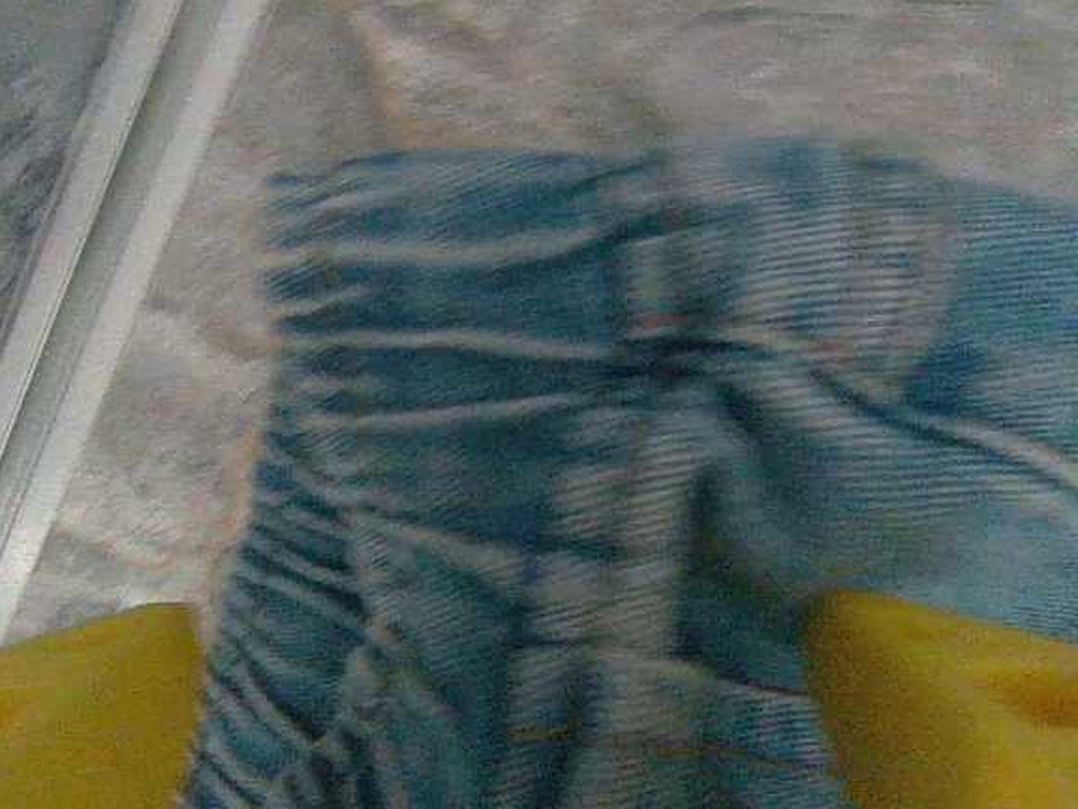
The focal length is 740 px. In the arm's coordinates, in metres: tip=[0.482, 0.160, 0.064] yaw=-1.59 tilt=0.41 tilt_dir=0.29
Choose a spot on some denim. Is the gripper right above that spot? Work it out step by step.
Denim: pixel (613, 406)
Spot straight below the gripper: (515, 575)
Error right in the picture ≈ 0.016 m
Error up in the picture ≈ 0.025 m
Picture right, in the arm's axes = (cos(yaw), sin(yaw)) = (cos(-1.59), sin(-1.59)) = (-0.019, -1.000)
Picture up, in the arm's axes = (-sin(yaw), cos(yaw)) = (1.000, -0.019)
Move = error right * picture right + error up * picture up = 0.016 * (-0.019, -1.000) + 0.025 * (1.000, -0.019) = (0.025, -0.016) m
Target = tip + move = (0.482, 0.160) + (0.025, -0.016) = (0.507, 0.144) m
Length of the move = sqrt(0.025^2 + (-0.016)^2) = 0.030 m
Lined up (within 0.02 m)? 0.030 >= 0.02, so no
